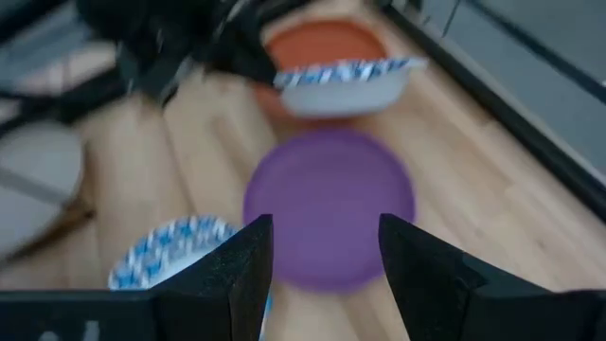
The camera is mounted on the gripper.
### What distance is the spot at (223, 111) from the camera at?
around 18.5 inches

### Which is nearest the camera out of the spot at (91, 197) and the spot at (308, 274)?
the spot at (308, 274)

### Depth estimate for the spot at (420, 44), please.
around 17.5 inches

### Let me know whether the spot at (386, 223) is farther from the camera than 9 inches. Write 1 for yes and 0 for no.
0

